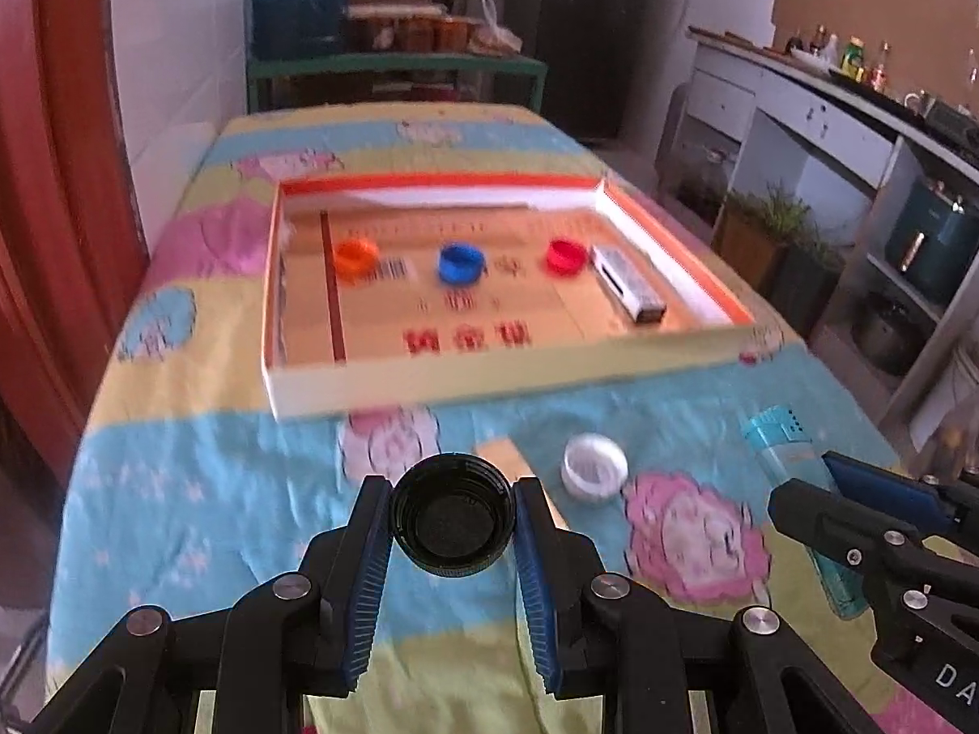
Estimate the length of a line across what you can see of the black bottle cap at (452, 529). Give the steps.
Actual size ≈ 3.1 cm
Edge pixels: (452, 454), (452, 578)
Size in the image = 578 - 454 = 124 px
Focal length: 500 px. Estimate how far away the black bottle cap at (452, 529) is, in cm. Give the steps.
Depth = focal length · actual size / size in the image = 500 · 3.1 / 124 = 12.5 cm
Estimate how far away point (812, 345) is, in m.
1.170
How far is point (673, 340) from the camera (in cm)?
27.3
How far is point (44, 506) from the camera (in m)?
0.383
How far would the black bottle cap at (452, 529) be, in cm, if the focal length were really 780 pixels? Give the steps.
Depth = focal length · actual size / size in the image = 780 · 3.1 / 124 = 19.5 cm
